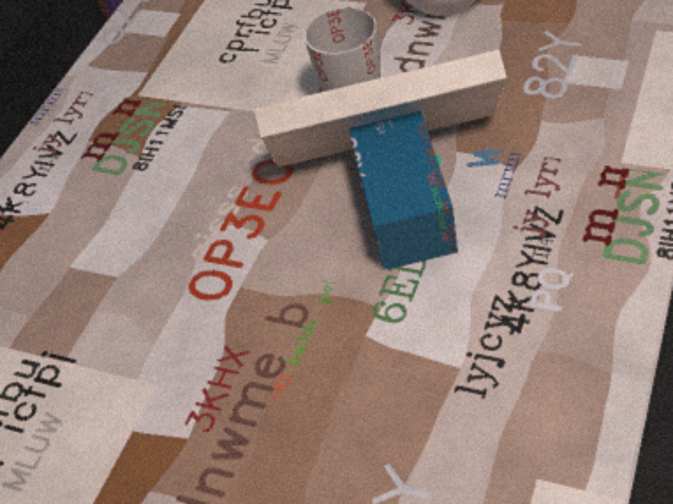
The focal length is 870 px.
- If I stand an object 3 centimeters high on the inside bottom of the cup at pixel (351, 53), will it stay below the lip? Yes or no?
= Yes.
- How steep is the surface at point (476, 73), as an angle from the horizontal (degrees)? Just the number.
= 32
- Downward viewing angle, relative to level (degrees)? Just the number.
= 49
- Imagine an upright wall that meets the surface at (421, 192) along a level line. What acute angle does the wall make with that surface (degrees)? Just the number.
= 90
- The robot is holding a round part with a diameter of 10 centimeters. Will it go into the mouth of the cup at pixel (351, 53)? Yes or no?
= No.
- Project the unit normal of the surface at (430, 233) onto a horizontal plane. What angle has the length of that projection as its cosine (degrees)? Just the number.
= 0
